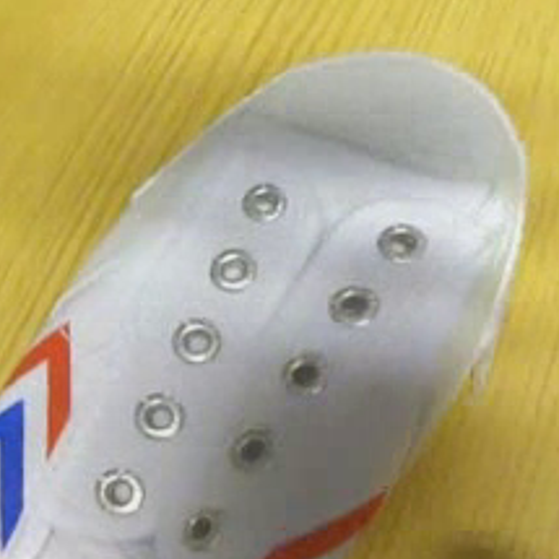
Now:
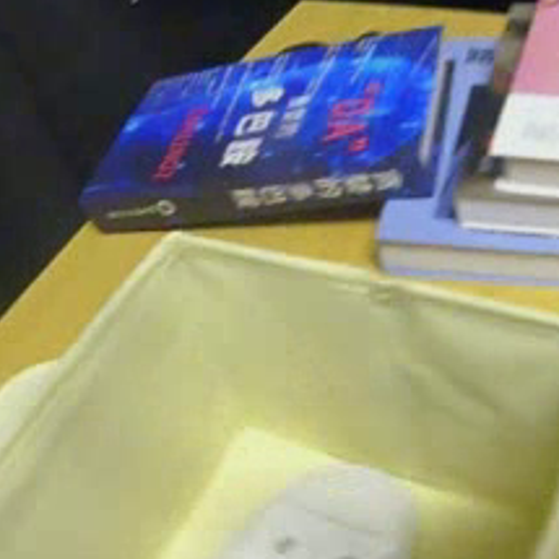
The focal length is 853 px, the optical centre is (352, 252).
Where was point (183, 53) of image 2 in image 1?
out of view
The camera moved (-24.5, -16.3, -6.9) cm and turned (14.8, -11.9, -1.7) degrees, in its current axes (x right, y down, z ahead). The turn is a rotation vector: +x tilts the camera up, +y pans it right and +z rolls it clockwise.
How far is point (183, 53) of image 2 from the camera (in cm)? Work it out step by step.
Match in image 1: out of view, so can't triangulate
Depth ≈ 102.0 cm
